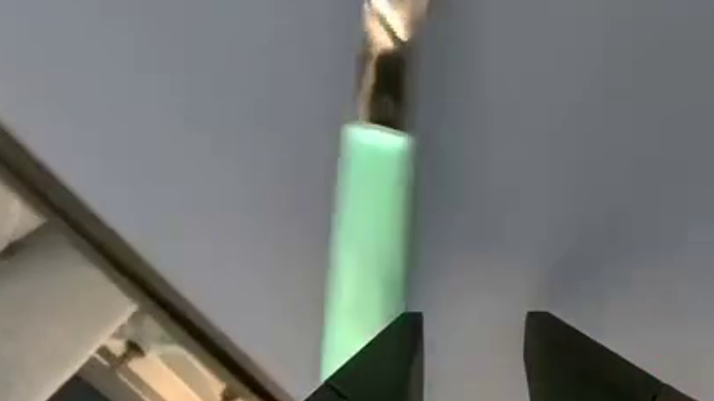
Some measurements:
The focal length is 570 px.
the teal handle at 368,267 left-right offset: left: 24mm
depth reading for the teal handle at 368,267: 118mm
